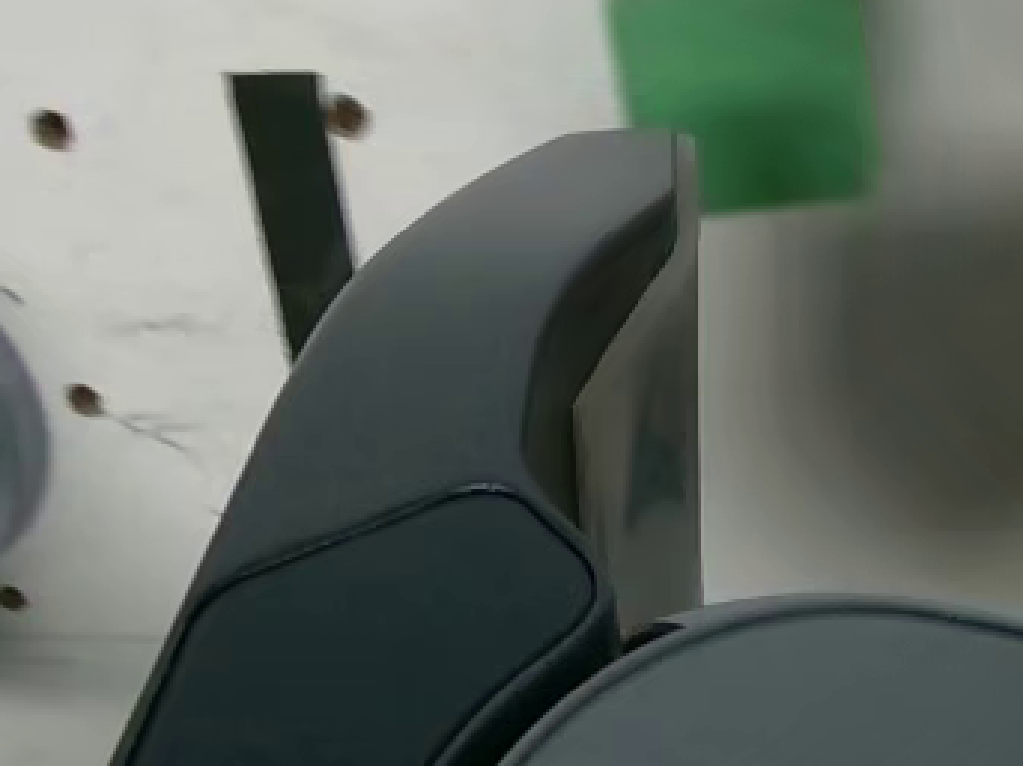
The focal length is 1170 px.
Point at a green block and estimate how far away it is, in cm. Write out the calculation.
Pixel: (738, 37)
Opposite edges: (620, 86), (866, 57)
Size in the image = √((866 − 620)² + (86 − 57)²) = 248 px
Physical size ≈ 4.0 cm
Depth = focal length × physical size ÷ size in the image = 1170 × 4.0 ÷ 248 = 18.9 cm
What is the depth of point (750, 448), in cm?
26.6
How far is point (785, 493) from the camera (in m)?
0.27
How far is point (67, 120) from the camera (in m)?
0.24
